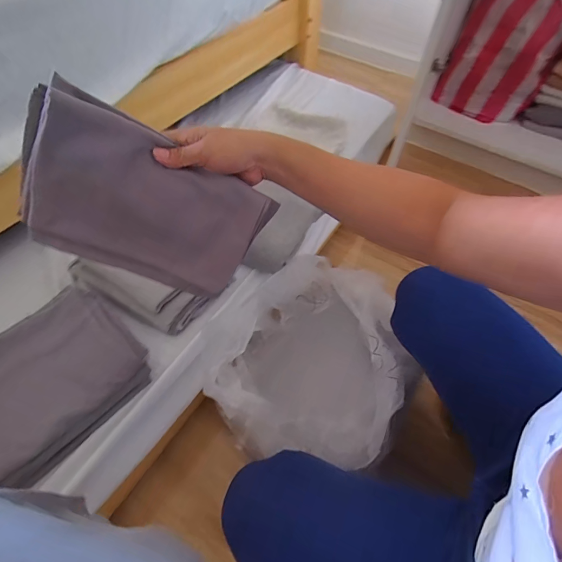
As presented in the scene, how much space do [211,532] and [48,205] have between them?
1.940 ft

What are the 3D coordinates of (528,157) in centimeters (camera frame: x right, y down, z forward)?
(78.0, -38.8, 107.4)

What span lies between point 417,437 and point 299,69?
1061mm

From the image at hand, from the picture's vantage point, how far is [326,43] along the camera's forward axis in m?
1.565

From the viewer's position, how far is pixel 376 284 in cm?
73.1

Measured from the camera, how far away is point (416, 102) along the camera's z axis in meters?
1.144

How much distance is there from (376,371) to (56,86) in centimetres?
53.9

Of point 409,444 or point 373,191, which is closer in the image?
point 373,191

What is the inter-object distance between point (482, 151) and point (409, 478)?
1.004m

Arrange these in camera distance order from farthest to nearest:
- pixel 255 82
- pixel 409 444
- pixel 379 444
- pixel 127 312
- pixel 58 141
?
pixel 255 82 > pixel 409 444 > pixel 127 312 > pixel 379 444 > pixel 58 141

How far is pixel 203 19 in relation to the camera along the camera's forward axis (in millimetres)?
719

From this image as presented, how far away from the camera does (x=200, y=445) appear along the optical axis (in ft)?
2.234

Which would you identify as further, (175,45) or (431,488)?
(175,45)

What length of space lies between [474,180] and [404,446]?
97.1cm

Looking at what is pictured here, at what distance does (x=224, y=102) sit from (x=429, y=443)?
0.963 m

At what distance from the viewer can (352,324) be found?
1.950 feet

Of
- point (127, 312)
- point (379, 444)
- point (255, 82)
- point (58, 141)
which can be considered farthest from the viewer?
point (255, 82)

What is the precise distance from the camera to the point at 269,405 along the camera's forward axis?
507mm

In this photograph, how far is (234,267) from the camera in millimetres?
416

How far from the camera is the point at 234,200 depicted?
0.377 metres

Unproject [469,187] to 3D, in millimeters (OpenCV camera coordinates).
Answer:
(678, -338, 1226)

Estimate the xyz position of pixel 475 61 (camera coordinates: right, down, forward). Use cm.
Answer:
(57.6, -65.0, 100.9)

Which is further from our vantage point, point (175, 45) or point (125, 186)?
point (175, 45)
